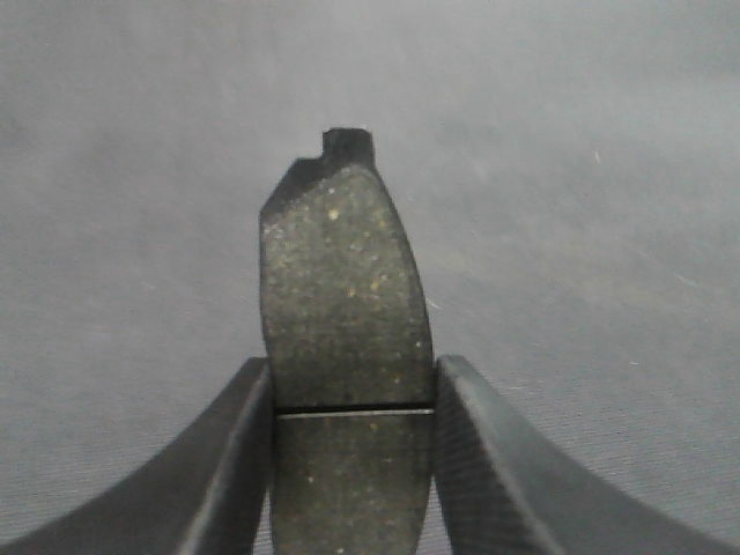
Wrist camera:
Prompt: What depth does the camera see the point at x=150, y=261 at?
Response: approx. 16.8 inches

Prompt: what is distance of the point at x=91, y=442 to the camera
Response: approx. 13.4 inches

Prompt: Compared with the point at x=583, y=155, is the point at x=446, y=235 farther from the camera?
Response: no

